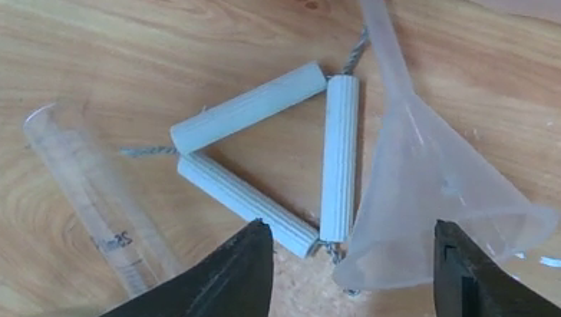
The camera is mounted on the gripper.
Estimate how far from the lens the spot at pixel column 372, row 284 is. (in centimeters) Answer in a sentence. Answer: From the viewpoint of this photo, the spot at pixel column 372, row 284 is 20.4 cm away.
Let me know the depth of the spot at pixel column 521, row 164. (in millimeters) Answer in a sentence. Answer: The camera sees the spot at pixel column 521, row 164 at a depth of 191 mm.
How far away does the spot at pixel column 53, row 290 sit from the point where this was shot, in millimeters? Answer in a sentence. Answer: The spot at pixel column 53, row 290 appears at a camera distance of 243 mm.
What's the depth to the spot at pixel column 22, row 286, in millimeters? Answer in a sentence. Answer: The camera is separated from the spot at pixel column 22, row 286 by 247 mm.
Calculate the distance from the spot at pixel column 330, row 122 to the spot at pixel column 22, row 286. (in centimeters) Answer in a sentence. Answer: The vector from the spot at pixel column 330, row 122 to the spot at pixel column 22, row 286 has a length of 13.4 cm.
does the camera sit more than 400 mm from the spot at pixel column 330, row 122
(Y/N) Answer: N
